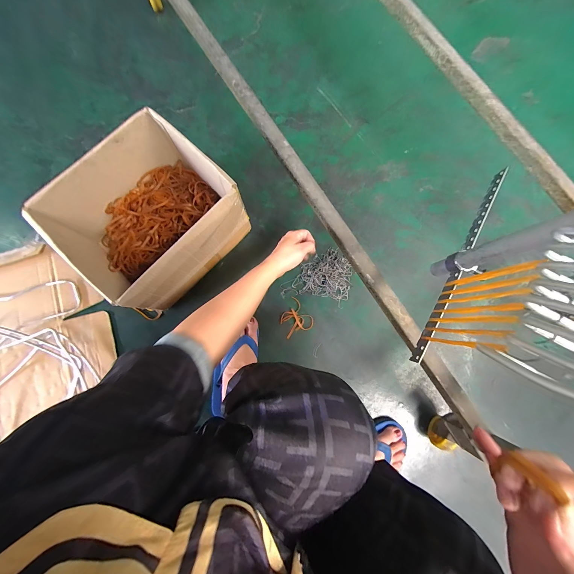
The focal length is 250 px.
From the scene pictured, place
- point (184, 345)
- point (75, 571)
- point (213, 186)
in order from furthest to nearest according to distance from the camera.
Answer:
point (213, 186) > point (184, 345) > point (75, 571)

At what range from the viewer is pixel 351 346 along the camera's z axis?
0.628m

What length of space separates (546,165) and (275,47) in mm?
828

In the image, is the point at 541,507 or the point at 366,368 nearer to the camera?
the point at 541,507

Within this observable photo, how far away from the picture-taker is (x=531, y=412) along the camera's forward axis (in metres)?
0.626

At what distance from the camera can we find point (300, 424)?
22.5 centimetres

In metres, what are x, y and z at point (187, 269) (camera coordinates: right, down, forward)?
(-0.207, -0.036, 0.517)

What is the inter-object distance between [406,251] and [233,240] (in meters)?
0.463

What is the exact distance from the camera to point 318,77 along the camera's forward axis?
785 millimetres

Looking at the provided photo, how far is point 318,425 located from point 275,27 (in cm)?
114.0

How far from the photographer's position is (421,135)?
73.2 cm

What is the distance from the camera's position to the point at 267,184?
0.699 metres

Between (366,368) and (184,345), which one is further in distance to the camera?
(366,368)

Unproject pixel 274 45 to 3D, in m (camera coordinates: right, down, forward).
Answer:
(-0.042, -0.778, 0.801)

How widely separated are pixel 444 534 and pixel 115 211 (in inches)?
29.68

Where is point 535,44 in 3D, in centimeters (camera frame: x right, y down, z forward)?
(85.7, -83.8, 85.8)

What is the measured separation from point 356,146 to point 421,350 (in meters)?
0.629

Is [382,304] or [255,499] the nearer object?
[255,499]

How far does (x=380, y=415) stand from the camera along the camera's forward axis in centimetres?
60.8

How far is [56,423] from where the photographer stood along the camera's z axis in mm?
159

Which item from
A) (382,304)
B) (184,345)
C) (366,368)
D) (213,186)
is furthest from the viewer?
(366,368)

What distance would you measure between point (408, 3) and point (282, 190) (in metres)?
0.533

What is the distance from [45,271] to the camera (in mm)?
670
